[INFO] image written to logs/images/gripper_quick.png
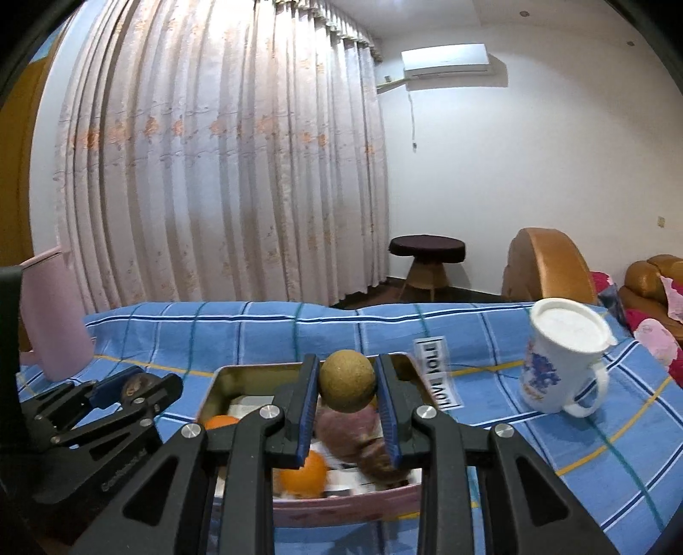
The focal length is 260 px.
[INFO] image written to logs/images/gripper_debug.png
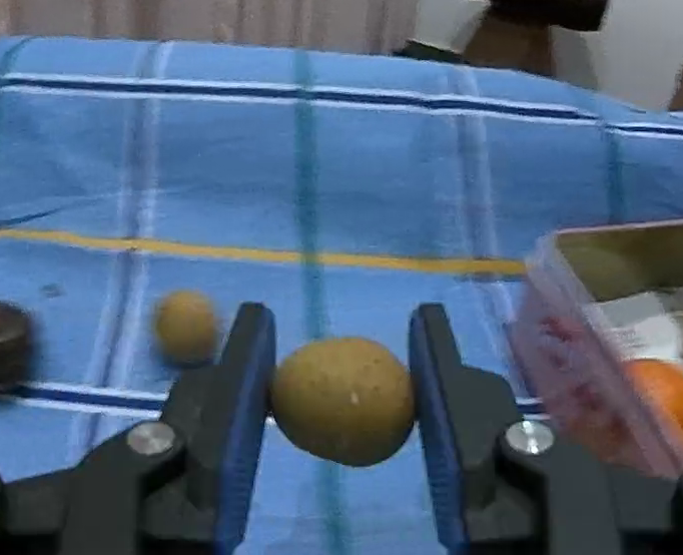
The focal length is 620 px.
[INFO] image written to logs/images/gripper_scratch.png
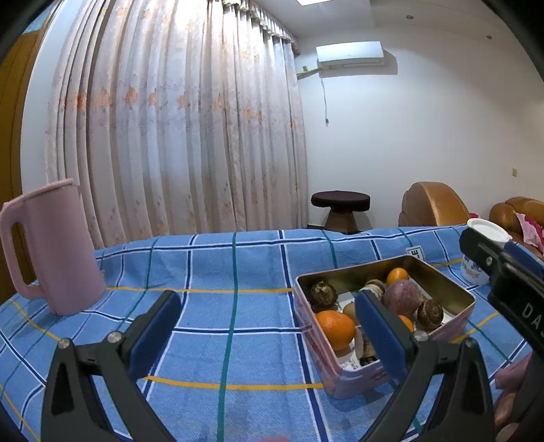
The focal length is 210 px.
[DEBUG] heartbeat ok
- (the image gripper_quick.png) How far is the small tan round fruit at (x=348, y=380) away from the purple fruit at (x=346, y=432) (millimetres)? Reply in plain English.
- Measured point to point, the small tan round fruit at (x=348, y=380) and the purple fruit at (x=346, y=432) are 100 mm apart.
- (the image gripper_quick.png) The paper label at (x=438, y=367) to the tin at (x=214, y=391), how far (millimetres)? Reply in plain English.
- The 3D distance between the paper label at (x=438, y=367) and the tin at (x=214, y=391) comes to 240 mm.
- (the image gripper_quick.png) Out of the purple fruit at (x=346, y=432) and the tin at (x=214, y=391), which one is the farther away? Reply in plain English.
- Depth comparison of the purple fruit at (x=346, y=432) and the tin at (x=214, y=391): the farther is the tin.
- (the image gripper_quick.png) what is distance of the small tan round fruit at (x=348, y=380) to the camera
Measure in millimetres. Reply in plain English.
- Looking through the camera, the small tan round fruit at (x=348, y=380) is about 104 mm away.
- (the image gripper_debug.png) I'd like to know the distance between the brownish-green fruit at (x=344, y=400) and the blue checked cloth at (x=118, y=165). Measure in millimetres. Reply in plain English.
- The vector from the brownish-green fruit at (x=344, y=400) to the blue checked cloth at (x=118, y=165) has a length of 203 mm.
